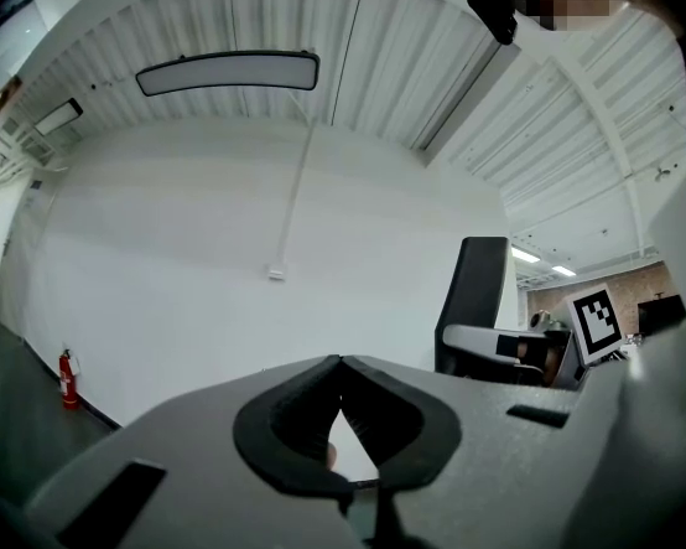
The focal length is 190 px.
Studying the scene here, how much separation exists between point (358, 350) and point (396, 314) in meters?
0.320

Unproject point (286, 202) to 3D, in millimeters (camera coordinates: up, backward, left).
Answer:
(458, -1116, 359)

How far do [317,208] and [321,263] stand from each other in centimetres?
36.5

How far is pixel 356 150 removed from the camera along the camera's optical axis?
133.7 cm

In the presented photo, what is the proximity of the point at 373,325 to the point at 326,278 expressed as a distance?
0.389 m

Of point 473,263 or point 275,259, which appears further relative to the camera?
point 275,259

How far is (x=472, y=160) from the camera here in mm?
1487

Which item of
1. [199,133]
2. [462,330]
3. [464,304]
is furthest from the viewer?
[199,133]

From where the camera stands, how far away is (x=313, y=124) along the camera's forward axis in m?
1.312

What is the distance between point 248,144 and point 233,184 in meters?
0.397

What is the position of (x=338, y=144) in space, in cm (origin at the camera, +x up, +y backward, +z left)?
(104.6, -131.5, 3.3)

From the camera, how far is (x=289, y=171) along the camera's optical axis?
1168mm

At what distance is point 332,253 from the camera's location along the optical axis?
1106 millimetres

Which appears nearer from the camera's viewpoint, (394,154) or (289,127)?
(289,127)

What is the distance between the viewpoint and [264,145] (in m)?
1.179

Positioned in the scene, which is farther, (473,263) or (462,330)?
(473,263)

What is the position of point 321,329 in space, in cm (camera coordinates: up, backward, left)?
(-30.0, -100.1, 11.9)

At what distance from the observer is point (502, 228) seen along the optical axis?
1.565 metres

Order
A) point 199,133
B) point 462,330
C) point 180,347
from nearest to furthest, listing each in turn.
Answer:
1. point 462,330
2. point 180,347
3. point 199,133

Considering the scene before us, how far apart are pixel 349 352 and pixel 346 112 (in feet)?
5.805

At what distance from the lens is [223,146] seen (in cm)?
111.1

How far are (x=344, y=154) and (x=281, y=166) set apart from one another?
50.0 centimetres

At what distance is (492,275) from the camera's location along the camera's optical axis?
0.192 m
